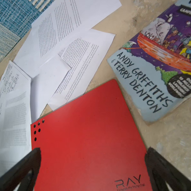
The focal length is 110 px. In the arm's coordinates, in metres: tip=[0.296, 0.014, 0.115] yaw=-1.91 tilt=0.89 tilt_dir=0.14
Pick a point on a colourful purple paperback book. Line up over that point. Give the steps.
Colourful purple paperback book: at (174, 57)
Where the gripper would land: (122, 143)
Error right in the image ≈ 0.086 m
Error up in the image ≈ 0.107 m
Image right, in the arm's axes = (cos(yaw), sin(yaw)) = (cos(-1.91), sin(-1.91)) = (-0.333, -0.943)
Image up, in the arm's axes = (-sin(yaw), cos(yaw)) = (0.943, -0.333)
Move = error right · image right + error up · image up = 0.086 · (-0.333, -0.943) + 0.107 · (0.943, -0.333) = (0.072, -0.117) m
Target = tip + move = (0.296, 0.014) + (0.072, -0.117) = (0.368, -0.103) m
Length of the move = √(0.072² + (-0.117)²) = 0.137 m
Lined up already (within 0.02 m)? 0.137 ≥ 0.02, so no
